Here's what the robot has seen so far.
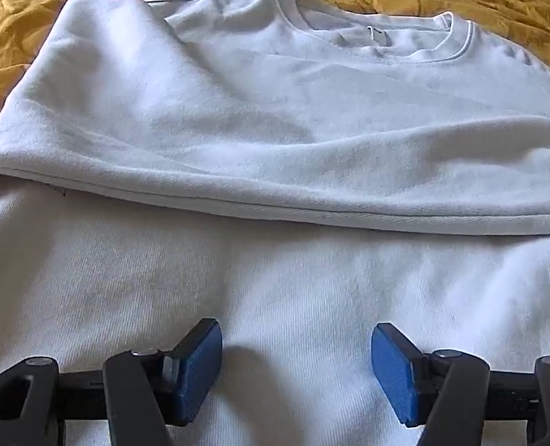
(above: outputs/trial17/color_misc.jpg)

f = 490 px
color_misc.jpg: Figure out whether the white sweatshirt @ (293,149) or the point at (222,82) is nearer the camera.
The white sweatshirt @ (293,149)

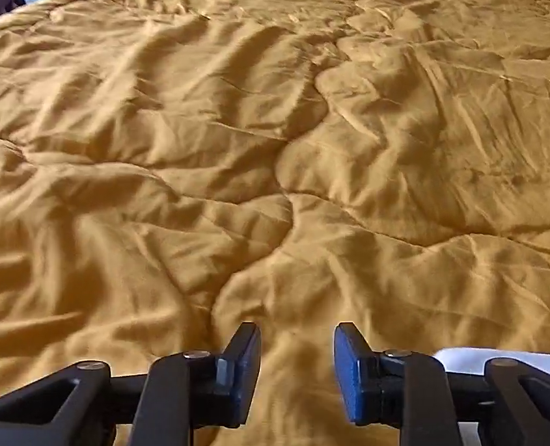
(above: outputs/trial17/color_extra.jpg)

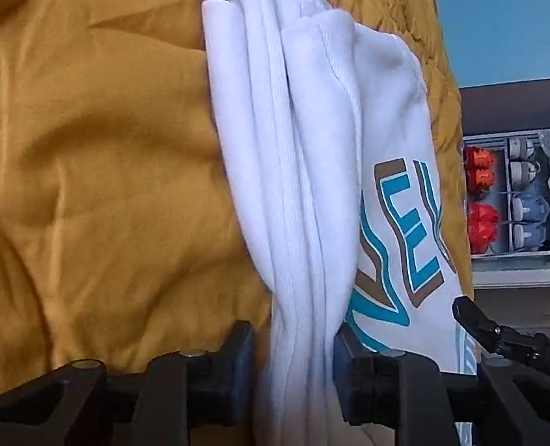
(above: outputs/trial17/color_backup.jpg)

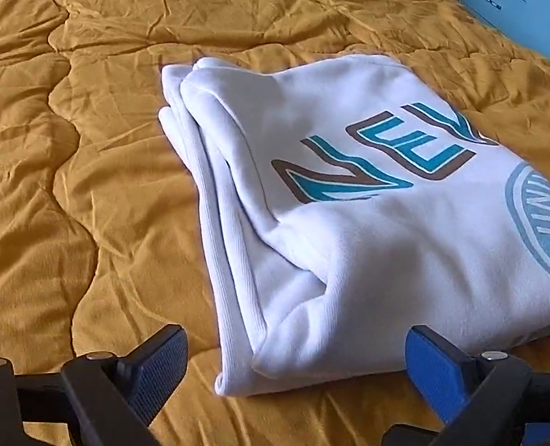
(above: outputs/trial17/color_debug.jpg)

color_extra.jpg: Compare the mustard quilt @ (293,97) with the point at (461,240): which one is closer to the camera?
The point at (461,240)

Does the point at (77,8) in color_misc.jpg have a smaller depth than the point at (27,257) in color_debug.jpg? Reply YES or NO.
NO

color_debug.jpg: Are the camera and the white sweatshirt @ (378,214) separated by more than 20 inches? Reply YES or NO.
NO

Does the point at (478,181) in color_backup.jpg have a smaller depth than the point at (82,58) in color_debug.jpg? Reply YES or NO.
NO

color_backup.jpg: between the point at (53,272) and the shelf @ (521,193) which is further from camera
The shelf @ (521,193)

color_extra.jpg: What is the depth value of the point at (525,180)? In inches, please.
10.8 inches

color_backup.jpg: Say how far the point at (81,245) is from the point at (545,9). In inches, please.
68.2 inches

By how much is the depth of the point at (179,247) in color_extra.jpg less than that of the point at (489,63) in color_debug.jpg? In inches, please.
13.6 inches

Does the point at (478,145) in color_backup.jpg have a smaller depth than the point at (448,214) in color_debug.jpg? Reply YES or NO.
NO

